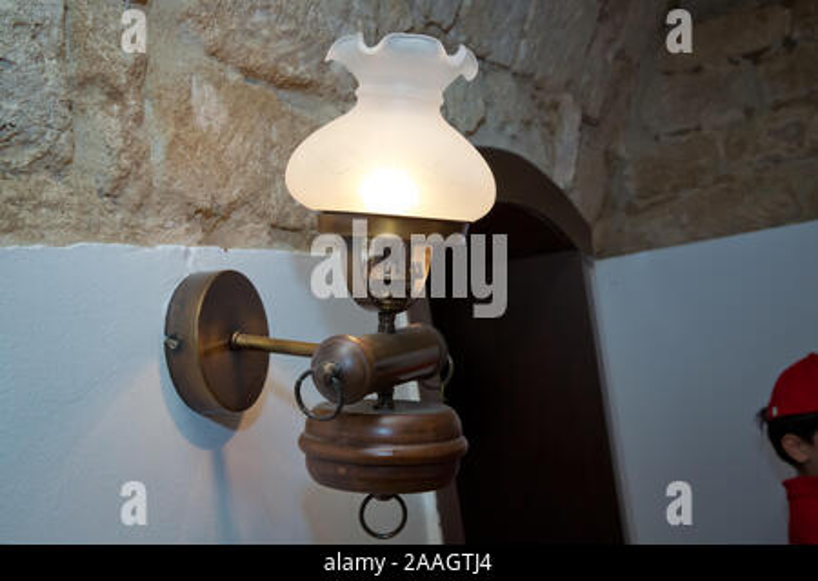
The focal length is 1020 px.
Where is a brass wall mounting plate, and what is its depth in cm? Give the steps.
Pixel: (211, 342)
Edge pixels: (211, 273), (219, 414)
Size in pixels = √((219 - 211)² + (414 - 273)²) = 141 px
True size ≈ 11.1 cm
Distance = focal length × true size / size in pixels = 1020 × 11.1 / 141 = 80.3 cm
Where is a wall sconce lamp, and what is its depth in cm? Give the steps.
Pixel: (395, 202)
Edge pixels: (311, 474), (413, 35)
Size in pixels = √((413 - 311)² + (474 - 35)²) = 451 px
True size ≈ 32.7 cm
Distance = focal length × true size / size in pixels = 1020 × 32.7 / 451 = 74.0 cm
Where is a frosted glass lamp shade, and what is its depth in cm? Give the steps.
Pixel: (395, 138)
Edge pixels: (375, 213), (420, 35)
Size in pixels = √((420 - 375)² + (213 - 35)²) = 184 px
True size ≈ 13.3 cm
Distance = focal length × true size / size in pixels = 1020 × 13.3 / 184 = 73.7 cm
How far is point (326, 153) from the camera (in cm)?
74.1
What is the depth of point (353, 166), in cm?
72.9
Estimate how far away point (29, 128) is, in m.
0.738
